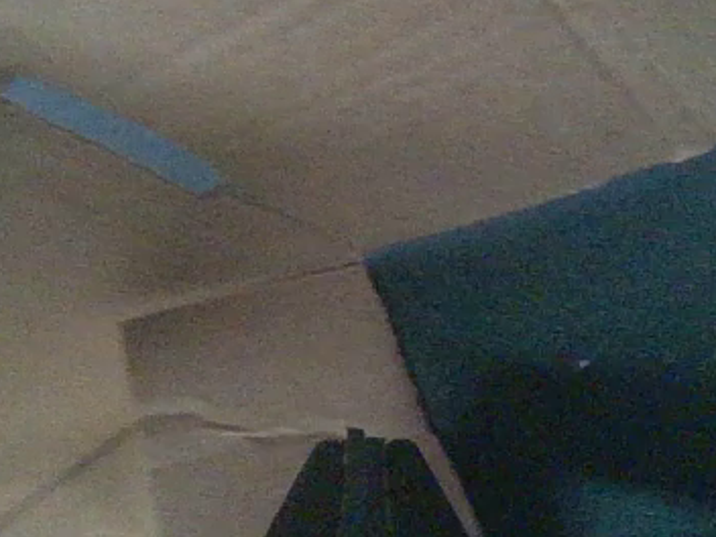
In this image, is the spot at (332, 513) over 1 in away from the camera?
yes

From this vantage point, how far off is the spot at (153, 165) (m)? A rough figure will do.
0.10 m

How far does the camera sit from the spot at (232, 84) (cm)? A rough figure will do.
9 cm

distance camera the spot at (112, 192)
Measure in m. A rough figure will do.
0.10 m

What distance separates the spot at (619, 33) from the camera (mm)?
81 mm

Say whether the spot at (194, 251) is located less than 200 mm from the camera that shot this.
yes

